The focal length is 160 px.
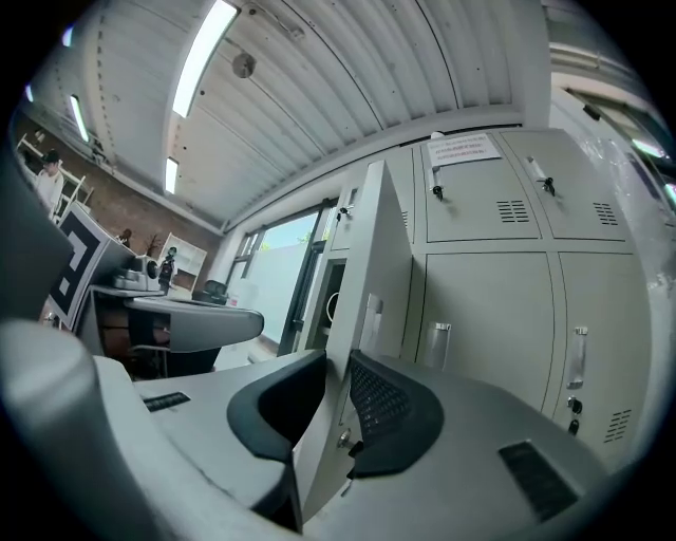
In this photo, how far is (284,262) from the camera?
6.936 feet

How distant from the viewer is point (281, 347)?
145.3 centimetres

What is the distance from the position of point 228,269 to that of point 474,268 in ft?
13.506

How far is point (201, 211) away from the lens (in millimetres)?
3285

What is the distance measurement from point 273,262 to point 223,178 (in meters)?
1.788

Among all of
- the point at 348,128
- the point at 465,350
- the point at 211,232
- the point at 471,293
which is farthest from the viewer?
the point at 211,232

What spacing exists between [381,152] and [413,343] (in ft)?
5.273

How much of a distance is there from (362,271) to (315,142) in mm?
1984

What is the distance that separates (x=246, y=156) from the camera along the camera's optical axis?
1759mm

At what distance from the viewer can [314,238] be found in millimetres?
1762

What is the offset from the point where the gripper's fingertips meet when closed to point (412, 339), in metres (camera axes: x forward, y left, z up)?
(0.174, -0.154, -0.084)

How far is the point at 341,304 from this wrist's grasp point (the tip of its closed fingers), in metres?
0.031

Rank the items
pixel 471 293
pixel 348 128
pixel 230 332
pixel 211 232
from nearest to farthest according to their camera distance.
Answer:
pixel 230 332
pixel 471 293
pixel 348 128
pixel 211 232

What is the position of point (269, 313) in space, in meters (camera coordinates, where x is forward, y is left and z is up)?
(1.909, 0.856, -0.555)

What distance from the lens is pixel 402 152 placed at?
0.488m

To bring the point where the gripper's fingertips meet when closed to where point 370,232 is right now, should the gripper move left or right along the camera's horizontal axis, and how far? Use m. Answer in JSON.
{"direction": "right", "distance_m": 0.034}

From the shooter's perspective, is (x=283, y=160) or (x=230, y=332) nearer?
(x=230, y=332)

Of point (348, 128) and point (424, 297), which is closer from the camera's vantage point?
point (424, 297)

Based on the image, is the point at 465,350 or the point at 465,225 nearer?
the point at 465,350

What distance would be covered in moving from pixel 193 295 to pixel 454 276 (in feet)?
7.731

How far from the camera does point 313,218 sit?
2158mm

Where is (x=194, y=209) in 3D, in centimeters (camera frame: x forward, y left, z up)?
(315.2, 365.1, 154.4)

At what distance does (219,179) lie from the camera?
2.232m

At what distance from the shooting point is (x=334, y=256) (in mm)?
495

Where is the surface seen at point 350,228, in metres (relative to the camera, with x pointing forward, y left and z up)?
(0.499, -0.042, 0.131)

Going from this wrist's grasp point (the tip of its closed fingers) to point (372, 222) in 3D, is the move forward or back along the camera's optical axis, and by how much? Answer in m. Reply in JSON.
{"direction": "forward", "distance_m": 0.020}

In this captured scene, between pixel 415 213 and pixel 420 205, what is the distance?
3.0cm
